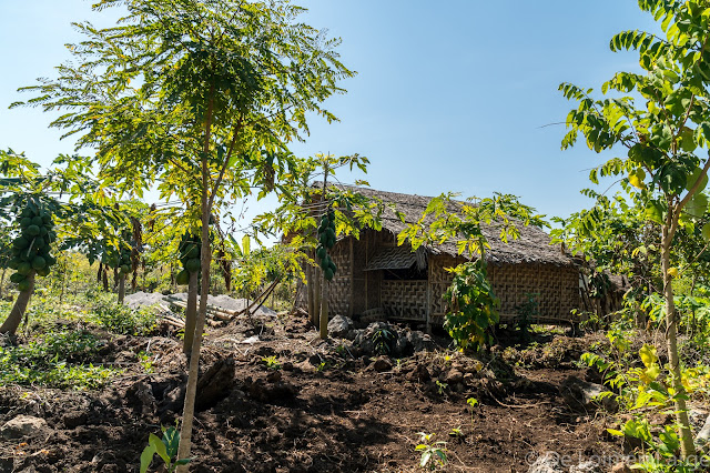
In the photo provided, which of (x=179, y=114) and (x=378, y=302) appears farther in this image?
(x=378, y=302)

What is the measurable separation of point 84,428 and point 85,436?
0.43ft

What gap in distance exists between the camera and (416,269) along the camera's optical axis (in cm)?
1154

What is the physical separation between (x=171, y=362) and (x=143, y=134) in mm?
3903

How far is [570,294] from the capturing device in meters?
11.9

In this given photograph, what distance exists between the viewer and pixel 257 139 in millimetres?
3139

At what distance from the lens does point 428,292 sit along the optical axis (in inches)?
412

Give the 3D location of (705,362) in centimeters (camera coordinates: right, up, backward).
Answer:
(331, -119, -432)

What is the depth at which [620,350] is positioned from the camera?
12.8ft

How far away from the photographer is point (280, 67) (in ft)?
9.61

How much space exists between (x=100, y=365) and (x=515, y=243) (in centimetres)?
986

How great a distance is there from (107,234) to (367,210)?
313 centimetres

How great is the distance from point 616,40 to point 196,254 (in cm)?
488

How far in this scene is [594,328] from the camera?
1106cm

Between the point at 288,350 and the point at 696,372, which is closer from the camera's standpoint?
the point at 696,372

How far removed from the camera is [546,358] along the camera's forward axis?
7.33 m

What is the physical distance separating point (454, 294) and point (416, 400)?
1816 millimetres

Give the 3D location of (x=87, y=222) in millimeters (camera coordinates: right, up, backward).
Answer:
(-3056, 158, -5211)

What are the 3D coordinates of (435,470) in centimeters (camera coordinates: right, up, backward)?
(60, -173, -338)

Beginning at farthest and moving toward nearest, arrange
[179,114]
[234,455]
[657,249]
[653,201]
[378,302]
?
[378,302] → [657,249] → [234,455] → [179,114] → [653,201]

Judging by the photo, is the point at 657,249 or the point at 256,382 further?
the point at 657,249

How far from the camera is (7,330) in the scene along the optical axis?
652 centimetres

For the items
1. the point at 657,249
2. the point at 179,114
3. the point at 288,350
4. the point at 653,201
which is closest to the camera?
the point at 653,201
